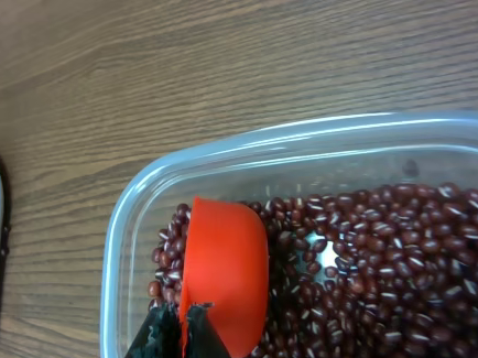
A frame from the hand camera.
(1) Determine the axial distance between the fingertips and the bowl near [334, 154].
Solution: Approximately 4.3 centimetres.
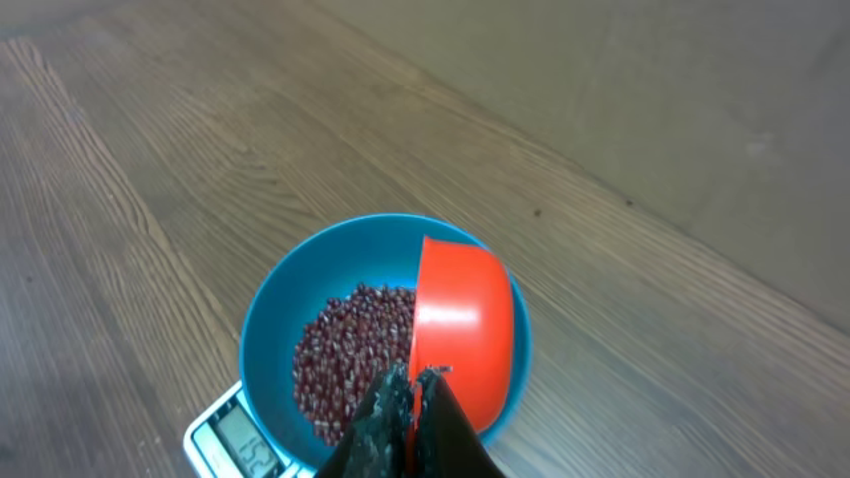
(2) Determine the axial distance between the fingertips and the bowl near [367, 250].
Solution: Approximately 20.9 centimetres.
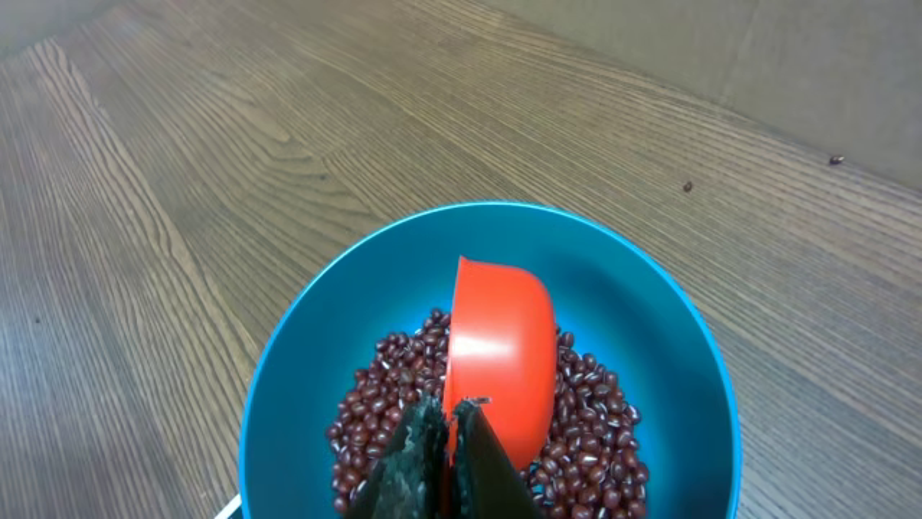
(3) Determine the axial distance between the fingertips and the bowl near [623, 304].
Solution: Approximately 9.9 centimetres.
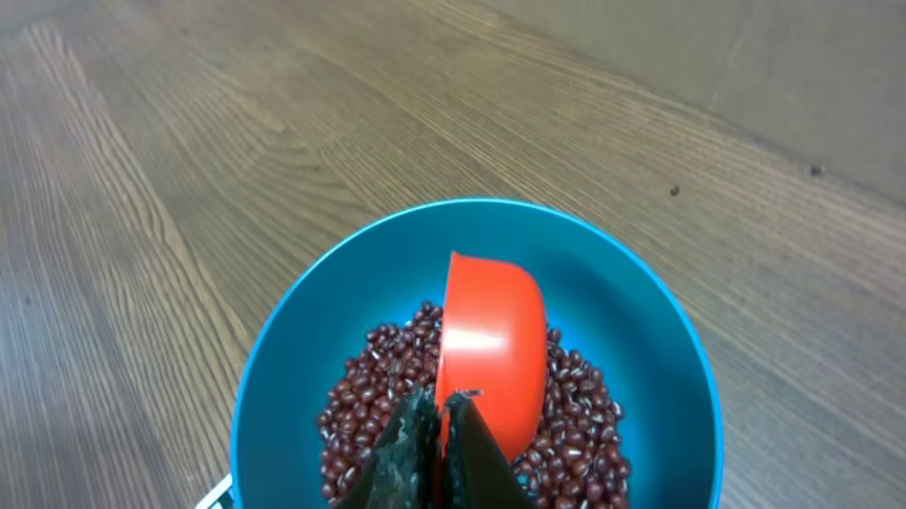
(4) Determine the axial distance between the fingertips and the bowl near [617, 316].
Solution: Approximately 9.6 centimetres.
